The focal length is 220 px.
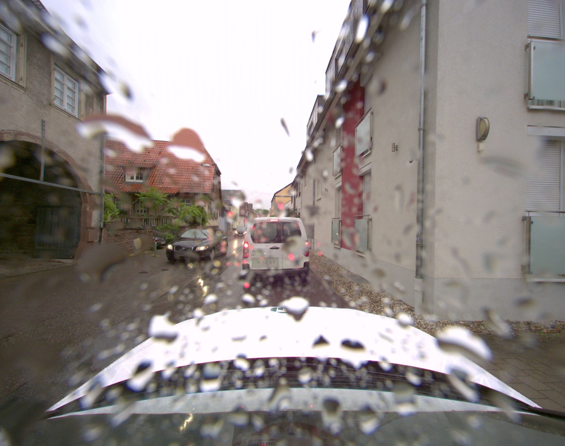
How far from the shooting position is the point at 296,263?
5.63 meters

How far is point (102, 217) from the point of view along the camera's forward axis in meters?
9.05

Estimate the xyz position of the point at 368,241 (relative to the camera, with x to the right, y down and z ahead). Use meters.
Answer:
(2.55, 0.53, 6.41)

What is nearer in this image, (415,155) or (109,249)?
(415,155)

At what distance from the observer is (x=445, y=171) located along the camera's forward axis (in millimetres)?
3671

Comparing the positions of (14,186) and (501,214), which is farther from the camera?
(14,186)

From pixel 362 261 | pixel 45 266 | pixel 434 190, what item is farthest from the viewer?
pixel 45 266

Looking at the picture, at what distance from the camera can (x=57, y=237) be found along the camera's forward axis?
8291 mm

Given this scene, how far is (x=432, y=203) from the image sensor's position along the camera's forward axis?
3.68 metres

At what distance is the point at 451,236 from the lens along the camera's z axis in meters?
3.66

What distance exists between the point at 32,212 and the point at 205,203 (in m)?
10.2

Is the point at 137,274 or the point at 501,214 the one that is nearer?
the point at 501,214

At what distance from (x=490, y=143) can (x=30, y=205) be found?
13.8 meters

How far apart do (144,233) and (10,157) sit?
5.29m

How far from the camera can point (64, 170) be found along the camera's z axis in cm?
852

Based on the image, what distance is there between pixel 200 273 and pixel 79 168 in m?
5.65

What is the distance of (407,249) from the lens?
430 cm

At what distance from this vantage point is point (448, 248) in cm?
363

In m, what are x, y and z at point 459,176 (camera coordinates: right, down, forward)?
(3.00, -0.78, 3.68)

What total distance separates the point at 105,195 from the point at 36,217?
89.1 inches

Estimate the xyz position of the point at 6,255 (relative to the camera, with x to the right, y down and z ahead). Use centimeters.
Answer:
(-999, 117, 814)

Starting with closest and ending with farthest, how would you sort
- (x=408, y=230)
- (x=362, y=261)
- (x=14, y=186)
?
(x=408, y=230) → (x=362, y=261) → (x=14, y=186)

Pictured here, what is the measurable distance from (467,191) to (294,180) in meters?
20.1
